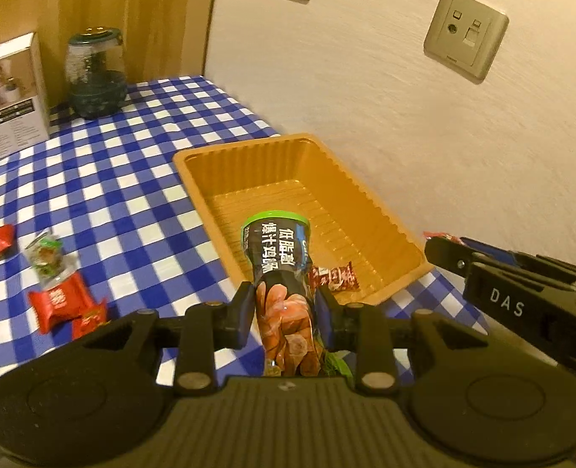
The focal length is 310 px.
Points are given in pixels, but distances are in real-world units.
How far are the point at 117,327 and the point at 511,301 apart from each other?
0.148m

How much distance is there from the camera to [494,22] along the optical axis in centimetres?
22.3

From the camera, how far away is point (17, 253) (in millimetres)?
282

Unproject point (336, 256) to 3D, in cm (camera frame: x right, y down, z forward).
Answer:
(6.0, 2.8, 39.0)

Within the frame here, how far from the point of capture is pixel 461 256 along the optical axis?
170 mm

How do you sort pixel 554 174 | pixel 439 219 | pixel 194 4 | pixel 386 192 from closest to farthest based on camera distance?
pixel 554 174 → pixel 439 219 → pixel 386 192 → pixel 194 4

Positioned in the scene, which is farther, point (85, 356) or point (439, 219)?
point (439, 219)

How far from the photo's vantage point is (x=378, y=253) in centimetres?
38.1

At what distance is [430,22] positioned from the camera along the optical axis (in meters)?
0.281

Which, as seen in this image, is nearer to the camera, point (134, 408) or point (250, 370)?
point (134, 408)

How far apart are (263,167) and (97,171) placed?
0.254 meters

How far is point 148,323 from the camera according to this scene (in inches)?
3.31

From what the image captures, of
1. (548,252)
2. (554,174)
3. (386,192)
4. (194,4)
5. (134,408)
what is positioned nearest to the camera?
(134,408)

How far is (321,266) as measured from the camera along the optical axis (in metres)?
0.376

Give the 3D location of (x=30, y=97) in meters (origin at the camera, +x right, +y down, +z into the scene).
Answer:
(-0.424, -0.215, 0.349)

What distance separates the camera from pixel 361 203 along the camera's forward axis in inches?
15.48

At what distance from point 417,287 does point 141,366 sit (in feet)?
1.223

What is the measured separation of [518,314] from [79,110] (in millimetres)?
662

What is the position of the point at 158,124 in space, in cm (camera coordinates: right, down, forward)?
(-23.6, -19.5, 51.2)

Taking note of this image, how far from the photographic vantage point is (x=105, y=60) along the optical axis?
16.57 inches

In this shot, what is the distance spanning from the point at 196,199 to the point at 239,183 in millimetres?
120

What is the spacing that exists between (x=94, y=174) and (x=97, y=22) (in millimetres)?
345

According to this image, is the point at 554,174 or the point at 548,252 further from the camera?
the point at 548,252
